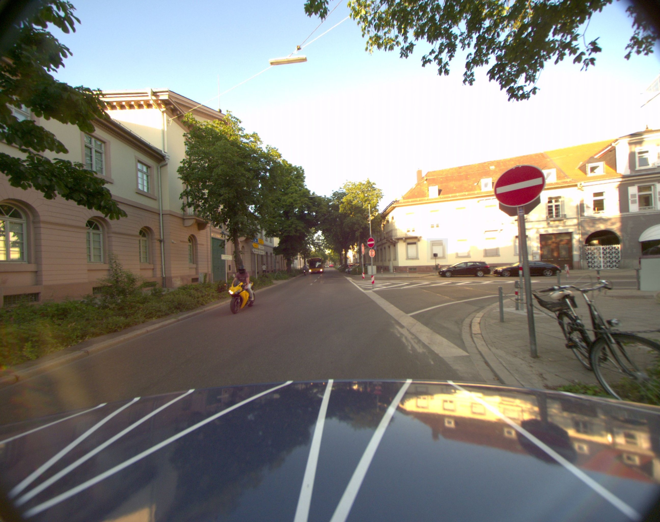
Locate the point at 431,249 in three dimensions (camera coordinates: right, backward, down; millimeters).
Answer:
(11700, -27067, -1614)

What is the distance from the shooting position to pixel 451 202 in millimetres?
26177

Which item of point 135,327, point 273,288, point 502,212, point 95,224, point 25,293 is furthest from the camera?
point 273,288

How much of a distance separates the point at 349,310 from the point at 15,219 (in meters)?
14.9

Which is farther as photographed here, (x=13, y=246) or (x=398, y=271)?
(x=398, y=271)

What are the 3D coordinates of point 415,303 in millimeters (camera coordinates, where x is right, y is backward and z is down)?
(3327, -9098, 1583)

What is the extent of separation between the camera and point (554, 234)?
23.0 metres

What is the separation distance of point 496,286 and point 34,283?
22.5 metres

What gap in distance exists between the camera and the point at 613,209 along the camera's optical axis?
836 inches

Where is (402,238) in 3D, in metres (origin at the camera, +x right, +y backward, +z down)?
(8.70, -28.24, -2.99)

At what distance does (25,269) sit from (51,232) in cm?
175

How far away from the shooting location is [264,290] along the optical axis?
1679 centimetres

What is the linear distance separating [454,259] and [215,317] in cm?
2556

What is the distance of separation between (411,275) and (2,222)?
27.1 m

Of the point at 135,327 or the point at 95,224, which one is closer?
the point at 135,327

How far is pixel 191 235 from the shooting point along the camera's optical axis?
19072 millimetres

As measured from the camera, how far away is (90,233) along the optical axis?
11.8 m

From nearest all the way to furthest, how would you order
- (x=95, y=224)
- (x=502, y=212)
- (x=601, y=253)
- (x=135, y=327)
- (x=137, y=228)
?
(x=502, y=212) < (x=135, y=327) < (x=95, y=224) < (x=137, y=228) < (x=601, y=253)

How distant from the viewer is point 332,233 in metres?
38.7

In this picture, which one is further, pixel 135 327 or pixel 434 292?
pixel 434 292

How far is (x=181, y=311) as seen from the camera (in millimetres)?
8425

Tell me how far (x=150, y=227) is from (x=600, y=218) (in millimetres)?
37582

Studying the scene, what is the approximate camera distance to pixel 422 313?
24.5 feet
